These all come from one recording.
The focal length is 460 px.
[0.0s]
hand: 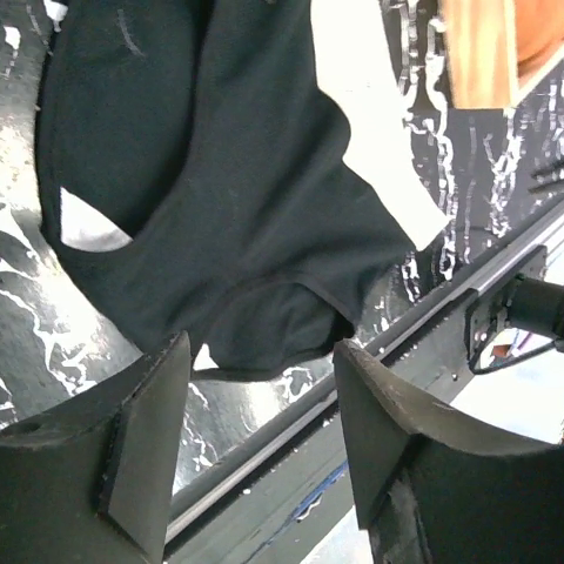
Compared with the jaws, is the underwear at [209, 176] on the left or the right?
left
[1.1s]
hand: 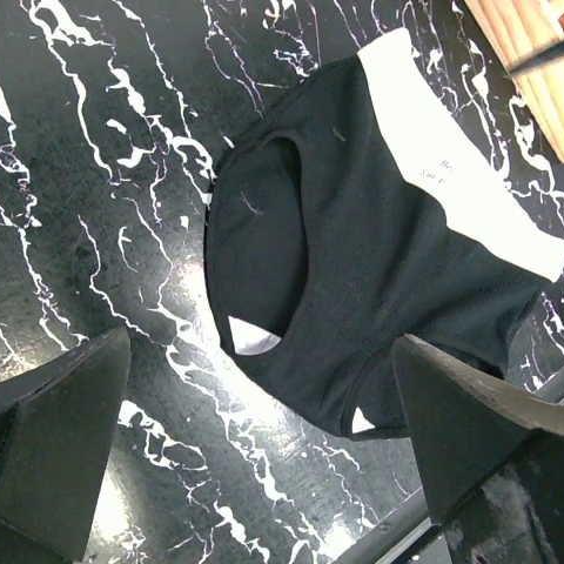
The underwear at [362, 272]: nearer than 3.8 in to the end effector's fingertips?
no
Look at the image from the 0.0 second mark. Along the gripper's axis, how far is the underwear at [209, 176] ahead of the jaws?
4.8 in
